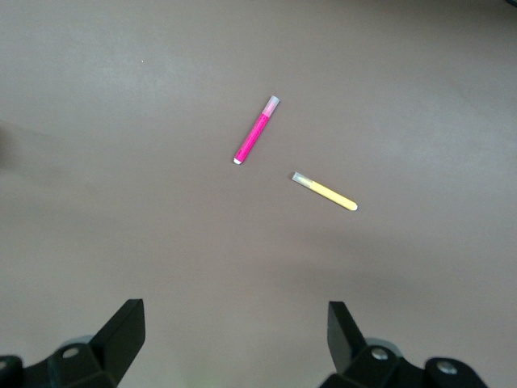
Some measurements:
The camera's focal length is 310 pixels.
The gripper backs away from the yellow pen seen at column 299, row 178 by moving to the left.
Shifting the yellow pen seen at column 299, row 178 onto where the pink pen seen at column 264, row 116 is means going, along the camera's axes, 6.3 cm to the left, 10.5 cm up and 2.5 cm back.
